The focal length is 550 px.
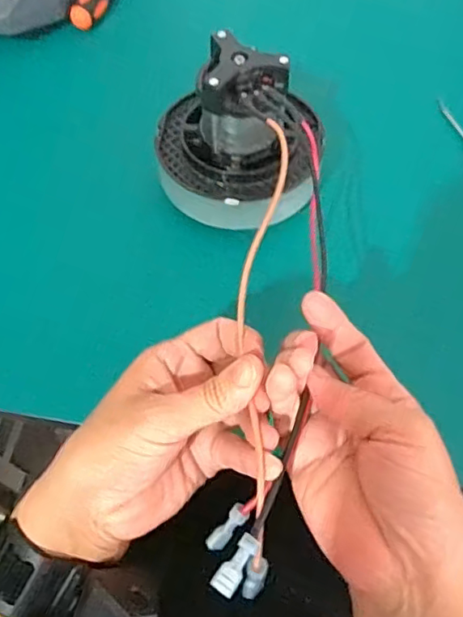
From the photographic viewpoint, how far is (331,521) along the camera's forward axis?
23.4 cm

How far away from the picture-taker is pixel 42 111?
2.117ft

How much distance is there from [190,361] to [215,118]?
0.184 metres

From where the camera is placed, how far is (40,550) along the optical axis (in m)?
0.257

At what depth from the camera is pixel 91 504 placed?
0.251 meters

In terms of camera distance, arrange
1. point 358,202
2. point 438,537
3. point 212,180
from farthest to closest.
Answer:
point 358,202, point 212,180, point 438,537

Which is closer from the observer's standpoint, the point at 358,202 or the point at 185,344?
the point at 185,344

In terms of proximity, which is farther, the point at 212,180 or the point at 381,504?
the point at 212,180

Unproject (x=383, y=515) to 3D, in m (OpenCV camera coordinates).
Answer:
(0.062, 0.084, 0.223)

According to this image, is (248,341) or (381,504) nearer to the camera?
(381,504)

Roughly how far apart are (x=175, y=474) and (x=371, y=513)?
0.317ft

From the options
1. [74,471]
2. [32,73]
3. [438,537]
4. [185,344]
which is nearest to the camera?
[438,537]

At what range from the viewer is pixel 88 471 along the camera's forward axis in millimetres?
249

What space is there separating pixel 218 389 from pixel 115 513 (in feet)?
0.249

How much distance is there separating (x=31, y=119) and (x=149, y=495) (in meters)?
0.533

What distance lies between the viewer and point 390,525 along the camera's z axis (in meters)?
0.221

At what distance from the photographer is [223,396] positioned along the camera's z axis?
24.5 cm

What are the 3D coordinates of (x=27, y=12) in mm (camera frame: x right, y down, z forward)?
(-196, -284, 525)

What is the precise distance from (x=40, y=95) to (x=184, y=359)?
1.605ft

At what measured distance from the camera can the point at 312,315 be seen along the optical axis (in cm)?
26.9

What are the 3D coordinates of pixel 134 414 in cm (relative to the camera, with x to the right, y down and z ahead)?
(-4.4, 4.9, 25.0)

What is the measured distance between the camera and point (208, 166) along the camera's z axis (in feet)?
1.328

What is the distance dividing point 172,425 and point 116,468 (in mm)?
31
